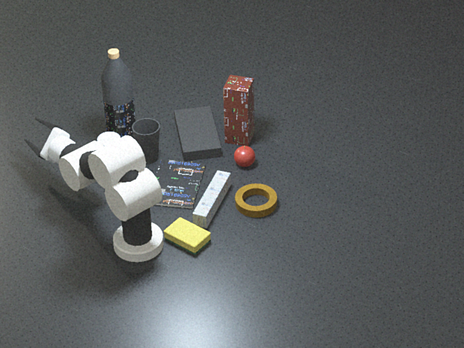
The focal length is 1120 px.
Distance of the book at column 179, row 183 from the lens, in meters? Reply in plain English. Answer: Approximately 3.15 m.
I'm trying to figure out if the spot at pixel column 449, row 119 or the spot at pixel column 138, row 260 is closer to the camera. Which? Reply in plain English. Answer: That's the spot at pixel column 138, row 260.
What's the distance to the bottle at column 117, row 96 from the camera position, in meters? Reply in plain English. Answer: About 3.18 m from the camera.
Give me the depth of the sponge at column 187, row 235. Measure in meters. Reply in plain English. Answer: Estimated at 2.95 m.
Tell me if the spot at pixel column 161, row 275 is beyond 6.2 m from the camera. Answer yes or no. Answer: no
